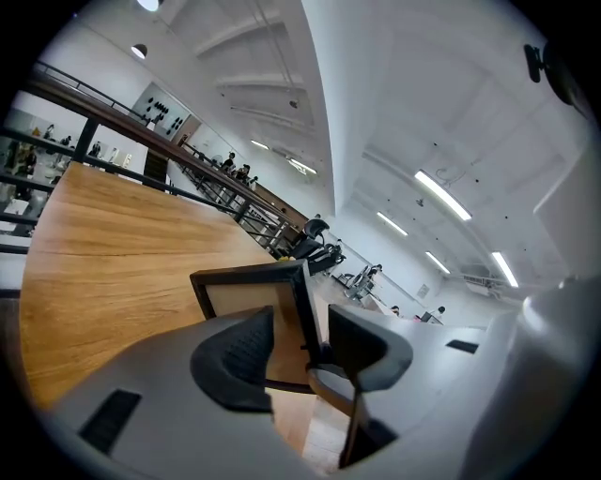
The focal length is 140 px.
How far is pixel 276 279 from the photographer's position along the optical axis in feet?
0.288

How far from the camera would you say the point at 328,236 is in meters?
5.438

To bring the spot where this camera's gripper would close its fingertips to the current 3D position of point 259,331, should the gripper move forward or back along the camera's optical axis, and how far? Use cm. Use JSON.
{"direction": "back", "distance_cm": 3.4}

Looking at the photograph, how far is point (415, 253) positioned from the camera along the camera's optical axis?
15.420 ft

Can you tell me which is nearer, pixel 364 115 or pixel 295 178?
pixel 364 115

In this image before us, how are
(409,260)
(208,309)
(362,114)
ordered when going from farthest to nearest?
(409,260), (362,114), (208,309)

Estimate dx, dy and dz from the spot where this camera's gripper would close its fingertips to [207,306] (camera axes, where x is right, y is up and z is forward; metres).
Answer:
(-0.096, -0.010, 0.002)

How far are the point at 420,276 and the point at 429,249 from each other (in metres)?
1.137

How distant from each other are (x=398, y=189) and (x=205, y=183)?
554.4 centimetres

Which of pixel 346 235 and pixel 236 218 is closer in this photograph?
pixel 236 218

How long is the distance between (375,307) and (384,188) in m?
3.419

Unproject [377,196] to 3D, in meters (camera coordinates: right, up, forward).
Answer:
(2.623, 1.457, 4.430)

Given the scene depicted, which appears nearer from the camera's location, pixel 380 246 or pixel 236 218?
pixel 236 218

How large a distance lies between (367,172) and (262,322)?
449.4 cm

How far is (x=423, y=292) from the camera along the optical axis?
14.643 ft

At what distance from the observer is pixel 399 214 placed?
4303mm

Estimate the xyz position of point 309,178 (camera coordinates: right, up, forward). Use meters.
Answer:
(0.341, 2.388, 5.357)

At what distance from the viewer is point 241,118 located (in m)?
4.490

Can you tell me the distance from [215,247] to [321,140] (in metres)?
1.934

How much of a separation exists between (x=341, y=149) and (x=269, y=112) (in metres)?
3.292

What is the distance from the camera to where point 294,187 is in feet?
17.767

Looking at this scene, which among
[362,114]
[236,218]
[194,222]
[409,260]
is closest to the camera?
[194,222]

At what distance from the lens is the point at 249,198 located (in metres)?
1.232

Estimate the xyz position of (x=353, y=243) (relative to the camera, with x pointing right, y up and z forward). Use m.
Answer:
(2.024, -0.183, 5.243)

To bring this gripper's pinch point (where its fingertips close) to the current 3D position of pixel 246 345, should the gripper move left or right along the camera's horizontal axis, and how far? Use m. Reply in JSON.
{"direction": "left", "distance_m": 0.038}

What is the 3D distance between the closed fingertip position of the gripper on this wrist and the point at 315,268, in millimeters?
1716

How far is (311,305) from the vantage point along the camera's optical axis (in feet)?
0.293
